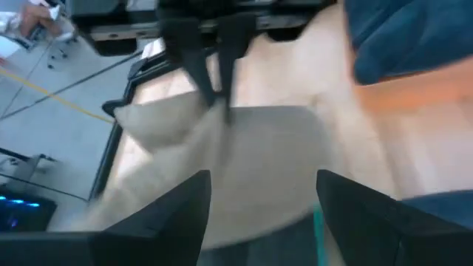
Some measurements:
Is the tan hat @ (244, 154) less than 3 cm away from the gripper tips or not? Reply YES or NO.
Answer: NO
